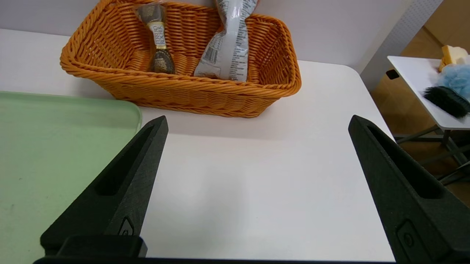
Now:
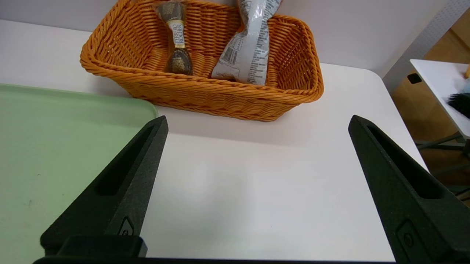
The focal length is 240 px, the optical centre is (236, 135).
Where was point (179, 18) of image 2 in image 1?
[159, 20]
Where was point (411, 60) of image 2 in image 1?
[388, 57]
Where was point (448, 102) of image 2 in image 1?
[424, 96]
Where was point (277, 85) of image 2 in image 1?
[258, 83]
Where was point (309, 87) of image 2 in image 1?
[287, 82]
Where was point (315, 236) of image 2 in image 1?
[299, 224]
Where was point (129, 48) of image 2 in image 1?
[110, 51]
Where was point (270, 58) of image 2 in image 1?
[250, 57]
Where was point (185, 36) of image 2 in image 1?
[167, 38]
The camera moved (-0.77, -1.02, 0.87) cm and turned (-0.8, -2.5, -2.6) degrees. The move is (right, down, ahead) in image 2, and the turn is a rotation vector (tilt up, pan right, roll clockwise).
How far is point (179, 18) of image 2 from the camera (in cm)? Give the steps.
In image 1: (159, 20)
Lens distortion: small
With the camera's turn undone = (159, 20) rotated by (0.8, 2.5, 2.6) degrees = (175, 14)
Disparity in x = 175 − 179 = -4 px, too small to triangulate
Depth ≈ 35.2 cm
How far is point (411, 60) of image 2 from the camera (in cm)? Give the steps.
In image 1: (388, 57)
Lens distortion: small
With the camera's turn undone = (388, 57) rotated by (0.8, 2.5, 2.6) degrees = (407, 58)
Disparity in x = 407 − 411 = -4 px, too small to triangulate
Depth ≈ 105.8 cm
